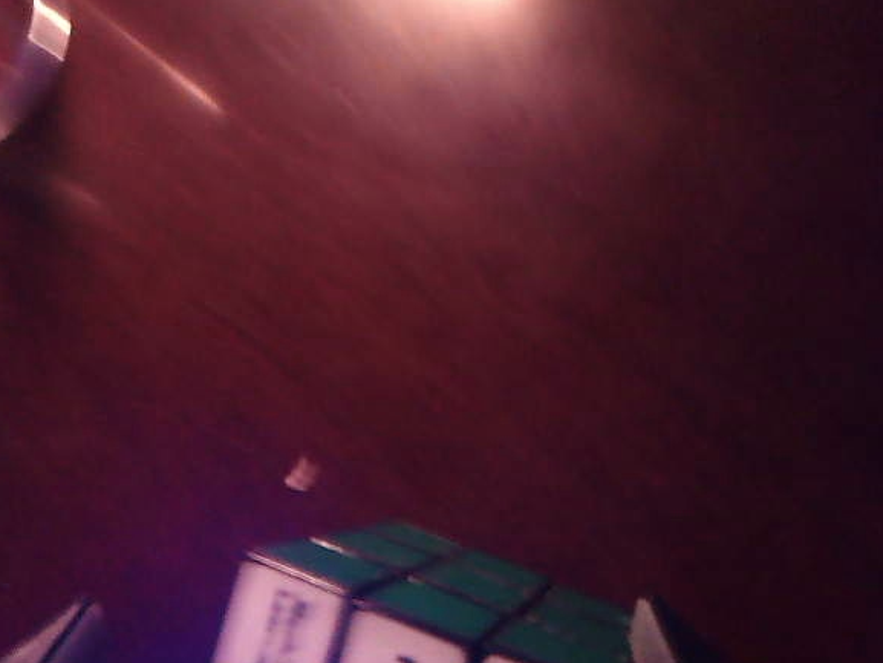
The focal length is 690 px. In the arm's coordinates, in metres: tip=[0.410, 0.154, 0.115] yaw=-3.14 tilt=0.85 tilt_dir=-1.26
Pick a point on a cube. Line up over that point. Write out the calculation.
Cube: at (423, 622)
Spot straight below the gripper: (369, 607)
Gap right in the picture: about 0.009 m
Gap up in the picture: about -0.002 m
Picture right, in the arm's axes = (cos(yaw), sin(yaw)) = (cos(-3.14), sin(-3.14)) = (-1.000, -0.002)
Picture up, in the arm's axes = (-sin(yaw), cos(yaw)) = (0.002, -1.000)
Move = gap right * picture right + gap up * picture up = 0.009 * (-1.000, -0.002) + (-0.002) * (0.002, -1.000) = (-0.009, 0.002) m
Goal = tip + move = (0.410, 0.154) + (-0.009, 0.002) = (0.401, 0.156) m
Length of the move = sqrt((-0.009)^2 + 0.002^2) = 0.009 m
Lined up before the move (within 0.02 m)? 0.009 < 0.02, so yes
